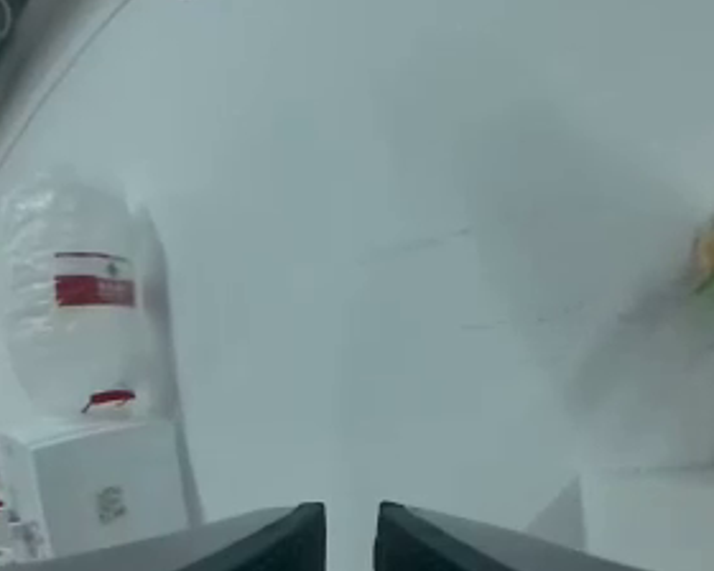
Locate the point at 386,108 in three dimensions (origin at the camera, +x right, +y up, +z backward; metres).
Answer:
(0.043, 0.264, -0.546)

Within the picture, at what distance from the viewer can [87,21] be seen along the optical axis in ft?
4.060

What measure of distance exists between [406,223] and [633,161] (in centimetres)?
29.4

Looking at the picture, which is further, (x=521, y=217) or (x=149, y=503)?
(x=149, y=503)

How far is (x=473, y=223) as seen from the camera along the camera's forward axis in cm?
47.3

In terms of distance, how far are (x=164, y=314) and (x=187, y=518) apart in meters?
0.430

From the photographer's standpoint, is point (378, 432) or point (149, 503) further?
point (149, 503)

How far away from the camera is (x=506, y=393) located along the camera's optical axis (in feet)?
1.424

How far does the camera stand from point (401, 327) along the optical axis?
19.93 inches

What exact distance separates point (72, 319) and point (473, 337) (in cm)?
68.2

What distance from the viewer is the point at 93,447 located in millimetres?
549

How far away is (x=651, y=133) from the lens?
37.6 centimetres

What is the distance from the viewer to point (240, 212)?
667 mm

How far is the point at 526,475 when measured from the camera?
410mm

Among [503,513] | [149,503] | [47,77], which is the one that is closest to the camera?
[503,513]

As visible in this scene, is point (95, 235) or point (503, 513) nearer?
point (503, 513)

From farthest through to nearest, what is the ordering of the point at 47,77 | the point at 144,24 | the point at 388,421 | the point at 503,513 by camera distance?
the point at 47,77
the point at 144,24
the point at 388,421
the point at 503,513

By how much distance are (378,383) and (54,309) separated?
23.37 inches

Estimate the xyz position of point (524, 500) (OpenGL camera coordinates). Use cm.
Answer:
(20.5, -26.2, -40.7)

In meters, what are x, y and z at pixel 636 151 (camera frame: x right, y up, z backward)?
(0.327, 0.162, -0.385)

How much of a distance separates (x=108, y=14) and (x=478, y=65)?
145.3 cm

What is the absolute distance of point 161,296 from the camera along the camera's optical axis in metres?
0.762

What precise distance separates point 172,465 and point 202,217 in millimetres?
495
